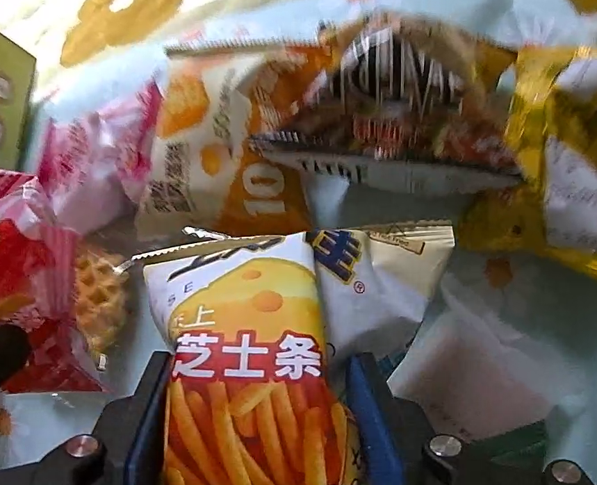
Can you see the orange bag? Answer in JSON. Answer: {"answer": true}
how far apart pixel (x=265, y=69) and pixel (x=555, y=187)
(Unit: centimeters) No need to be exact. Answer in JSON. Answer: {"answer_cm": 15}
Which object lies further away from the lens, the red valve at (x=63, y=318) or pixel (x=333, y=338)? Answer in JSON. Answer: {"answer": null}
Find the dark patterned bag and give the pixel. Answer in JSON. Answer: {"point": [398, 123]}
Say how far pixel (x=541, y=401) is from pixel (x=489, y=217). (Unit: centimeters) No need to be exact. Answer in JSON. Answer: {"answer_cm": 9}
how far pixel (x=106, y=135) from the waffle pack at (x=99, y=295)
(Unit: centimeters) No need to be exact. Answer in JSON. Answer: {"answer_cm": 9}
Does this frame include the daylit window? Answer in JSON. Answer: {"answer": false}
